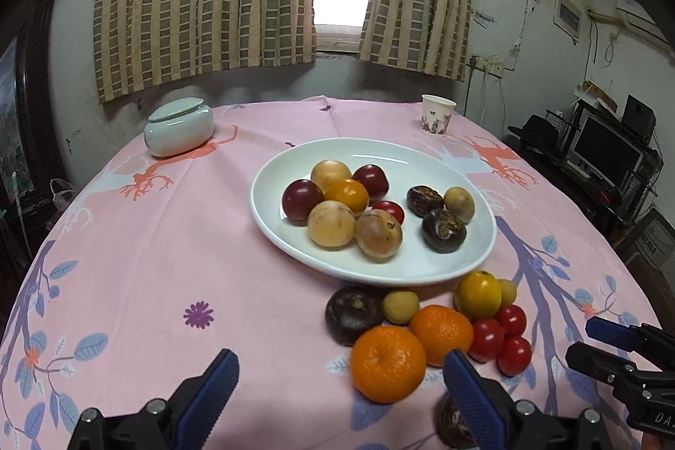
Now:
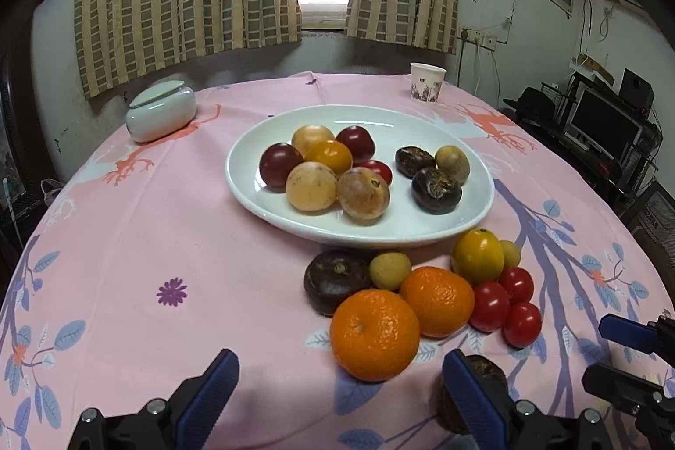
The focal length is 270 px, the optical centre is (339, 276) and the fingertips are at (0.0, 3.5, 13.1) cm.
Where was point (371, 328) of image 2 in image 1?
[387, 359]
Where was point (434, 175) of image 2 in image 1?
[442, 217]
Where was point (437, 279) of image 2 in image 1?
[443, 318]
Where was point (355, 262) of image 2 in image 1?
[372, 299]
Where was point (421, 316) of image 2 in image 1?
[427, 348]
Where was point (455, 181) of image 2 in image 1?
[461, 222]
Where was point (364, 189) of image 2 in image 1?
[380, 232]
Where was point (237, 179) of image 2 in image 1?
[260, 210]
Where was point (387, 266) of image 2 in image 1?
[399, 304]
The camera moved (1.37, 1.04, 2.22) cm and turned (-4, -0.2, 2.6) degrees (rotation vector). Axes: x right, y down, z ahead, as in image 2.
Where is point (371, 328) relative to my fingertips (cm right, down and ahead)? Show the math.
In image 1: (387, 359)
Lens distortion: too large to triangulate
Depth ≈ 12.1 cm
Right of the camera = (x - centre x) * depth / focal length = (371 - 339) * 12.1 / 270 = 1.4 cm
Down from the camera = (y - centre y) * depth / focal length = (328 - 276) * 12.1 / 270 = 2.3 cm
From the fingertips = (right, down, depth) - fingertips = (1.4, 2.3, 12.1) - (0.0, 3.5, 13.1) = (1.4, -1.2, -1.0) cm
Would the fingertips close on that exact spot? maybe
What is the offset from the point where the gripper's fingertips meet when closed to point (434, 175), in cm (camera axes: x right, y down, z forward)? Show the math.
In image 1: (442, 217)
Lens distortion: too large to triangulate
Depth ≈ 21.0 cm
Right of the camera ≈ 8.1 cm
Down from the camera ≈ -8.6 cm
From the fingertips = (right, down, depth) - fingertips = (8.1, -8.6, 21.0) - (0.0, 3.5, 13.1) = (8.1, -12.1, 7.9) cm
Would the fingertips close on that exact spot? no
